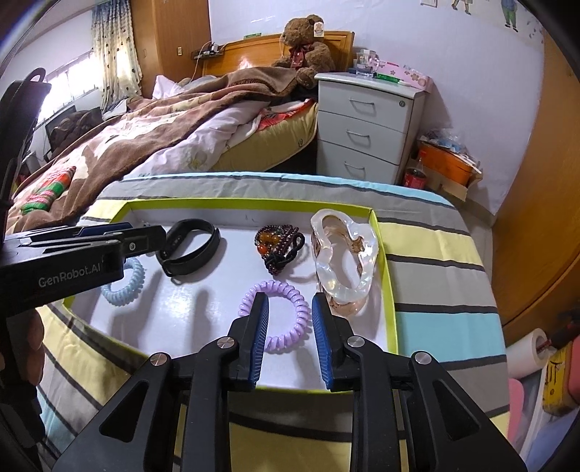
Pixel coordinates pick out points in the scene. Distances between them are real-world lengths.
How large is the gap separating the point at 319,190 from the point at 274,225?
0.082 meters

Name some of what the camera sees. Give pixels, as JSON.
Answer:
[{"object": "black wristband", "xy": [190, 247]}, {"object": "dark beaded bracelet", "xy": [277, 241]}, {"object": "purple coil hair tie", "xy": [290, 319]}, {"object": "light-blue coil tie", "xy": [127, 290]}]

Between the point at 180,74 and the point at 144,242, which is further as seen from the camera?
the point at 180,74

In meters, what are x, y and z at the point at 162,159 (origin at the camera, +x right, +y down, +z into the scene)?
(-0.324, -0.217, 0.478)

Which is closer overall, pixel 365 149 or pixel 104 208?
pixel 104 208

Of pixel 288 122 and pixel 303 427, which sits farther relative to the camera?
pixel 288 122

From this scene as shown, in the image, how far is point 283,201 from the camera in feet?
0.655

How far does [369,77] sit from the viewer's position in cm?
72.8

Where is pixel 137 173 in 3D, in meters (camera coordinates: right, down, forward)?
(-0.377, -0.176, 0.445)

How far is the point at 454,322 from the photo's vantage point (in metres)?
0.143

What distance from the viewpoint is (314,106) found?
0.842 metres

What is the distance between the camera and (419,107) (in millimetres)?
706

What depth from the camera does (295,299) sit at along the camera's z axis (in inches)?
6.44

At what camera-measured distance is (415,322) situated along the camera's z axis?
5.88 inches

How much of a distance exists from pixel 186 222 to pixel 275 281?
111 mm

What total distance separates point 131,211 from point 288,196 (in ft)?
0.641

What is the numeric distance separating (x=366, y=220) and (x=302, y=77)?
90.0cm

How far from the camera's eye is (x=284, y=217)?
0.208 meters
